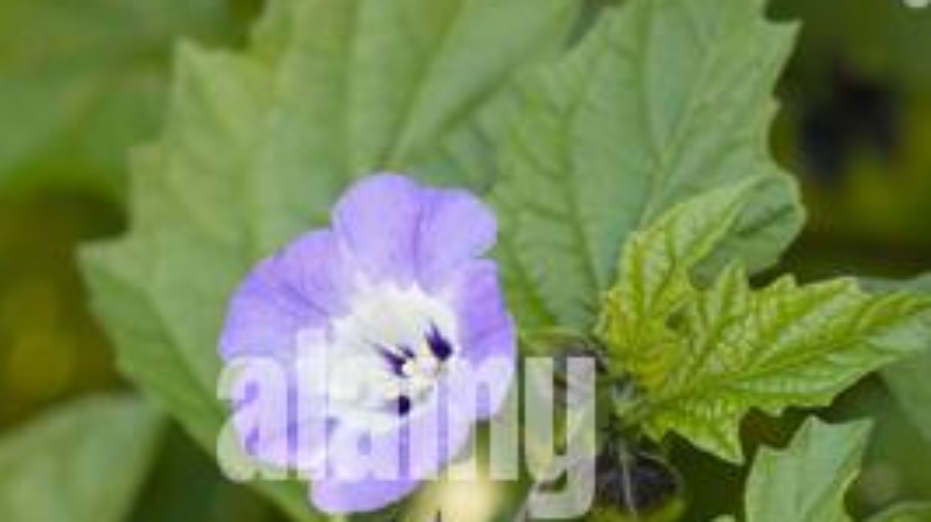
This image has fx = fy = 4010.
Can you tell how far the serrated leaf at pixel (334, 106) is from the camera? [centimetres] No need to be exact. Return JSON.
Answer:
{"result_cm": 48}
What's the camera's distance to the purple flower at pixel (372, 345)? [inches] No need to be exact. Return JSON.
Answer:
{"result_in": 17}
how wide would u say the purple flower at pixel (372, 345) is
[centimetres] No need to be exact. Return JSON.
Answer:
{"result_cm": 3}
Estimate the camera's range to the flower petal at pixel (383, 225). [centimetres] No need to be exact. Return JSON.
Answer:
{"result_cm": 42}
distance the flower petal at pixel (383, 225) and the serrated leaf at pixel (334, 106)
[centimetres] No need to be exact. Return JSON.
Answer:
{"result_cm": 7}
